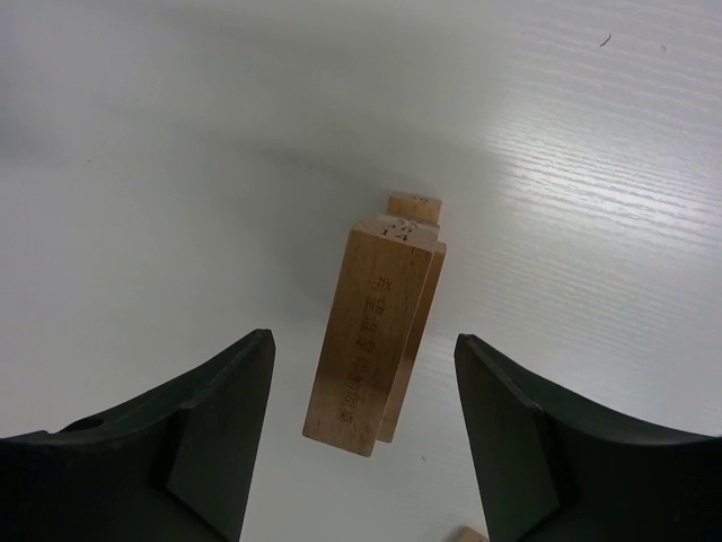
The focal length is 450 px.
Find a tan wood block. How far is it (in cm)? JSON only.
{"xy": [389, 248], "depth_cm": 12.5}
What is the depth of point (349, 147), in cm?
21.5
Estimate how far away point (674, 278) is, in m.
0.21
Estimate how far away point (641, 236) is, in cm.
20.5
